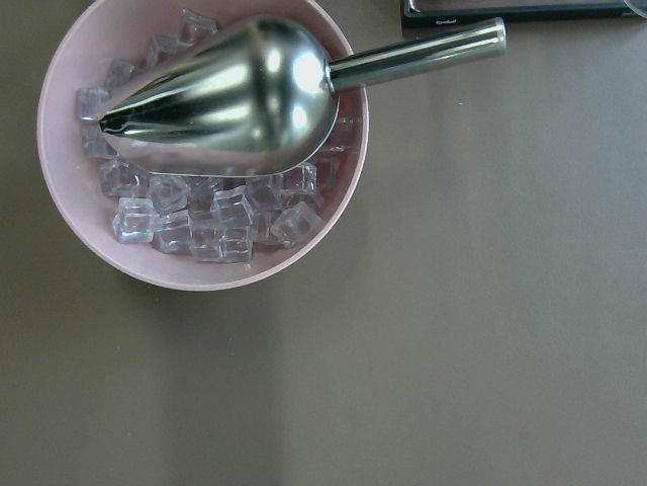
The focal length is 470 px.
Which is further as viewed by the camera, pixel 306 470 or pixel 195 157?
pixel 306 470

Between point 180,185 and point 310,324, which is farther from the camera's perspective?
point 310,324

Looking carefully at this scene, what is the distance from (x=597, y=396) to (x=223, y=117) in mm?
344

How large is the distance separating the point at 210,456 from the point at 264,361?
0.279 feet

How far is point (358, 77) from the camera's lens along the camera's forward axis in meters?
0.260

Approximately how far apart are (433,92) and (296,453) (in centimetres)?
30.4

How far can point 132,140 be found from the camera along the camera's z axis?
0.289m

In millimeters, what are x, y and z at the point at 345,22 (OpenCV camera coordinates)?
(16, -176, 376)

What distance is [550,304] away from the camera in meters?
0.366

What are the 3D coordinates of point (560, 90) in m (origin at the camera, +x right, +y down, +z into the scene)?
(0.187, -0.120, 0.371)

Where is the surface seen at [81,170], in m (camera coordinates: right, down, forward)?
(-0.159, -0.046, 0.305)

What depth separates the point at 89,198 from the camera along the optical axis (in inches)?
11.93

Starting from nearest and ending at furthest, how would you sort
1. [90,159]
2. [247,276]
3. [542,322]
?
[247,276], [90,159], [542,322]

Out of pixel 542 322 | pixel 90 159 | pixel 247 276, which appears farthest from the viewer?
pixel 542 322

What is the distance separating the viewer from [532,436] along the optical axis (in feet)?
1.190

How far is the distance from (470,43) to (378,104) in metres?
0.136

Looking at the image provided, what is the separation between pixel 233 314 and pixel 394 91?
0.219m

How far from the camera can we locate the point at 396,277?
369mm

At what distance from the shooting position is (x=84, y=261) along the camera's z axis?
375mm

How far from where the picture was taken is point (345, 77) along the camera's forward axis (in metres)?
0.261

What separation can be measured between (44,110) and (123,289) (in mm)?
149

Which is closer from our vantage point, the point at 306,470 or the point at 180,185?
the point at 180,185

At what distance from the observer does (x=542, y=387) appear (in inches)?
14.32
